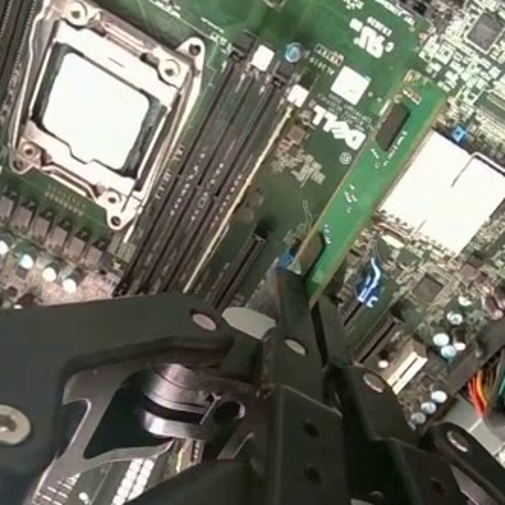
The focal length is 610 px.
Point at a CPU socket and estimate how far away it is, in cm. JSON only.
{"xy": [108, 96], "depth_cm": 27.5}
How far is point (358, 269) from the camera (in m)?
0.307
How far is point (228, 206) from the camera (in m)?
0.297
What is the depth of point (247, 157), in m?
0.284
